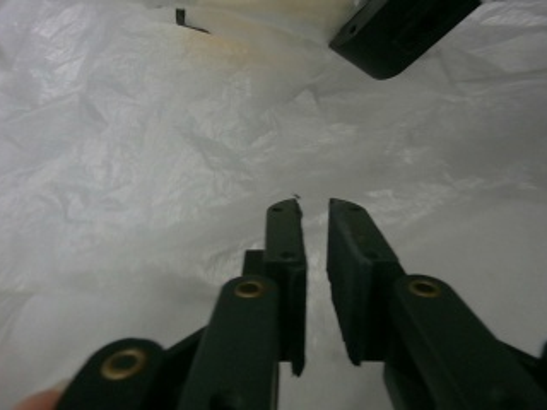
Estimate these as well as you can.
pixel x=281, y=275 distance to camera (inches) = 3.0
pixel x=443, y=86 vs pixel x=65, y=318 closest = pixel x=65, y=318
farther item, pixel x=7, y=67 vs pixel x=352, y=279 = pixel x=7, y=67
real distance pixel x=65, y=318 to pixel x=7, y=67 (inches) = 7.6
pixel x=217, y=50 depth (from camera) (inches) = 8.5
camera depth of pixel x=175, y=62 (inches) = 8.6
